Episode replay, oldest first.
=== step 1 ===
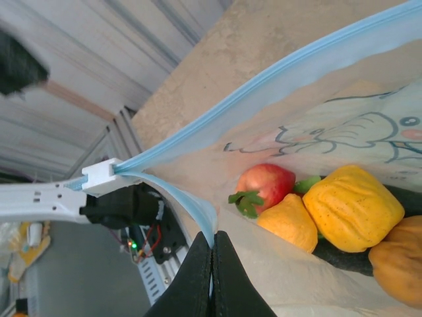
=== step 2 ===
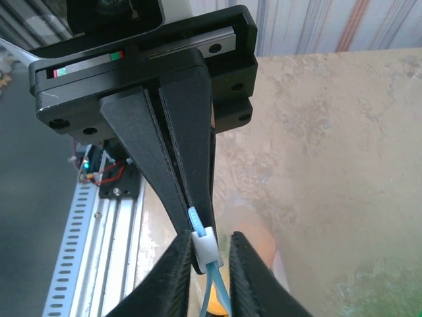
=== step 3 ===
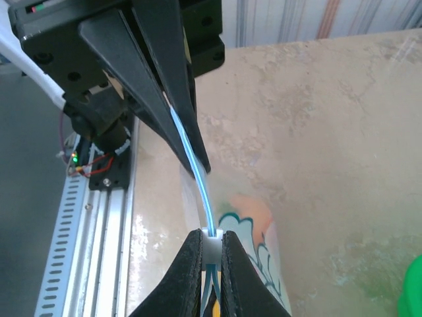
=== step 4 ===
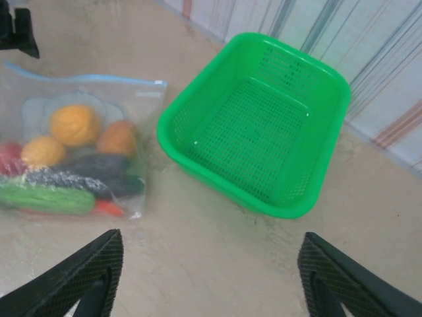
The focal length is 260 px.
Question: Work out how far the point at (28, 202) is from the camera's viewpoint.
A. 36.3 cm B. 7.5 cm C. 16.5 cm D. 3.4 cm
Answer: A.

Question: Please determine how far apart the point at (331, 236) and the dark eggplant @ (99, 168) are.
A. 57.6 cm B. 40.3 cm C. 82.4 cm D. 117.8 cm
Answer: B.

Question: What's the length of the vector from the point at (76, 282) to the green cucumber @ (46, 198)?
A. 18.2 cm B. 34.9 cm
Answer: B.

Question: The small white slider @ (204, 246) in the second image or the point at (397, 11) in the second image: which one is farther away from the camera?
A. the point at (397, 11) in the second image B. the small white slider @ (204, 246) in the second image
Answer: A.

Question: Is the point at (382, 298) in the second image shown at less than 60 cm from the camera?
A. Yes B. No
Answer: A.

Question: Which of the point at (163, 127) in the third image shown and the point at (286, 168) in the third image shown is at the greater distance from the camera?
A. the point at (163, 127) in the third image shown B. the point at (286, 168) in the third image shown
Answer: B.

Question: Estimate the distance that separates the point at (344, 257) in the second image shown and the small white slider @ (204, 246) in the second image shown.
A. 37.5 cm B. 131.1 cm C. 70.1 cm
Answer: A.

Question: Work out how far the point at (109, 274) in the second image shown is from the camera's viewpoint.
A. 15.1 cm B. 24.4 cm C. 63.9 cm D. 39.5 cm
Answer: D.

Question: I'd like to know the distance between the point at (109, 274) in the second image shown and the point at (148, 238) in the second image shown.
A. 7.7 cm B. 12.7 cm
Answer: A.

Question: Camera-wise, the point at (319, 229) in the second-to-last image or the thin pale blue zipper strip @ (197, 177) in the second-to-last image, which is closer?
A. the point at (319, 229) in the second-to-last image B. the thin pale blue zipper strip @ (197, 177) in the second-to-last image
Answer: B.

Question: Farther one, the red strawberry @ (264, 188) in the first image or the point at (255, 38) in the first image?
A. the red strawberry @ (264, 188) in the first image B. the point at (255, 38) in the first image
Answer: B.

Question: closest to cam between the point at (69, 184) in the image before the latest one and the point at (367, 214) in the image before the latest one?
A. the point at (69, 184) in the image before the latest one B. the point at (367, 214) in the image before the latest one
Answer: B.

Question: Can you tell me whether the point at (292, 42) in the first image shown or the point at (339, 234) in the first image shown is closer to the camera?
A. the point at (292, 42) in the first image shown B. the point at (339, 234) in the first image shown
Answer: B.

